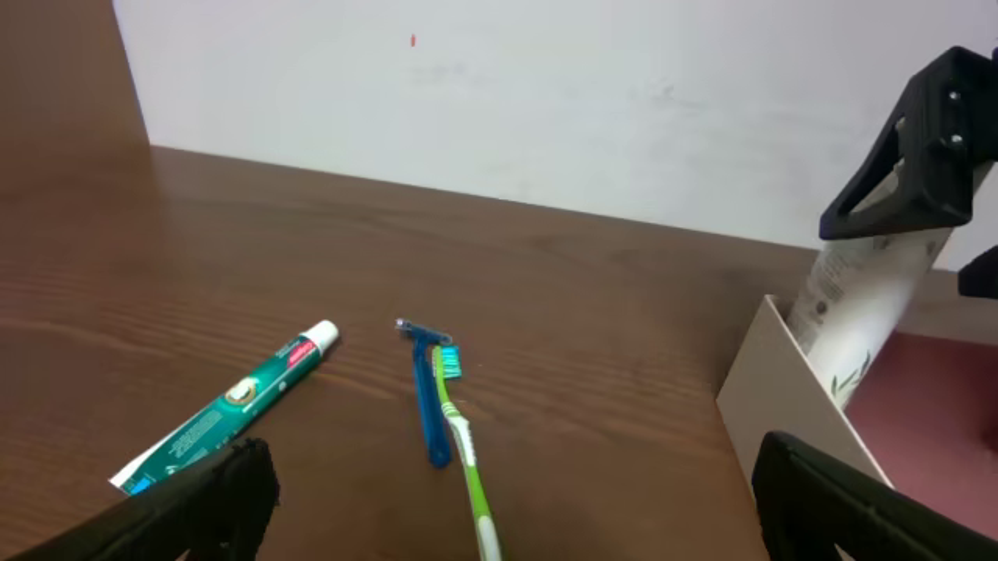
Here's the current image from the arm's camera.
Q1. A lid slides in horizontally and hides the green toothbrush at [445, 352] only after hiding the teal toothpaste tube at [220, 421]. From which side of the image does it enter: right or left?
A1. left

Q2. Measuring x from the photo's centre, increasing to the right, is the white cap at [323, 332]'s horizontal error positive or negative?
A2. negative

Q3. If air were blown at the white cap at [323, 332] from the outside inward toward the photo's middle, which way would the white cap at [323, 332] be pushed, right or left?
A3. right

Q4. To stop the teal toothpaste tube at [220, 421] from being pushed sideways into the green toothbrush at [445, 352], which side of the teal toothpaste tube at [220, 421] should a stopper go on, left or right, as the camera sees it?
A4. right

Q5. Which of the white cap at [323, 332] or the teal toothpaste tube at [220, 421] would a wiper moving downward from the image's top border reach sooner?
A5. the white cap

